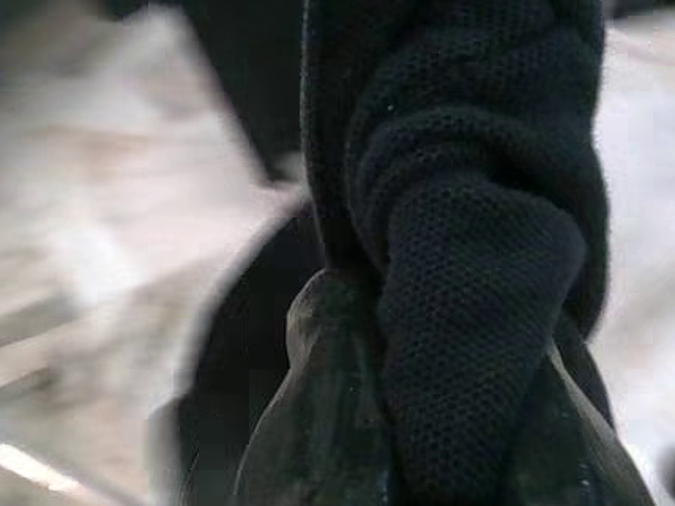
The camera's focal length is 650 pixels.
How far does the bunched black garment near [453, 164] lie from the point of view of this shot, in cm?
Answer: The depth is 6.8 centimeters.
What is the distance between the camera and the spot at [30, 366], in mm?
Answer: Maybe 1023 millimeters.
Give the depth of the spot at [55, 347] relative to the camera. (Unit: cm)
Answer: 102.8 centimeters, roughly.
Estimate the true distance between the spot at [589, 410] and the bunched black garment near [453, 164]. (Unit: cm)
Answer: Looks like 2.8 centimeters.
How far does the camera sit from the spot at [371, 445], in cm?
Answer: That's 5.8 centimeters.
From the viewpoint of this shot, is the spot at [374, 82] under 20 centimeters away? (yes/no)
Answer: Yes
